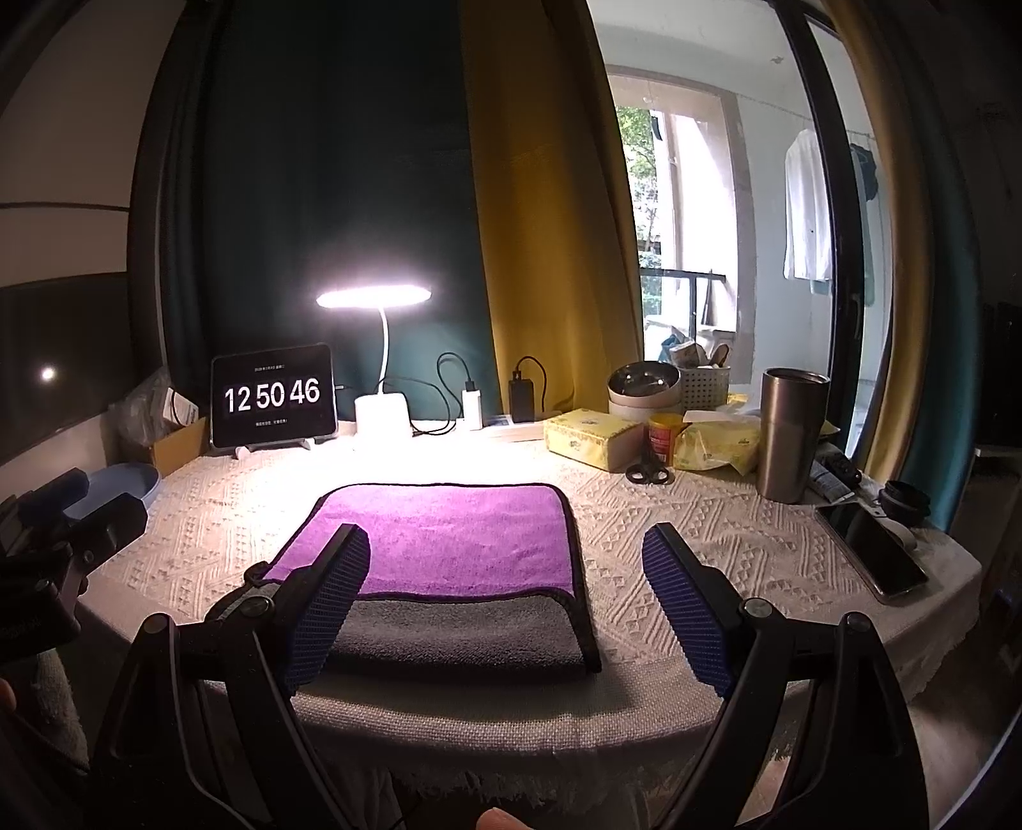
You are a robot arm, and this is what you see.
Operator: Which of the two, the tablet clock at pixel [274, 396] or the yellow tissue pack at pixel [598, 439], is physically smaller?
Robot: The yellow tissue pack
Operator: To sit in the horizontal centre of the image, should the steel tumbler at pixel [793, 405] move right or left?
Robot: Left
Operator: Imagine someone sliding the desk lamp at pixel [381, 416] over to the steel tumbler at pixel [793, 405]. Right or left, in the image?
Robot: Right
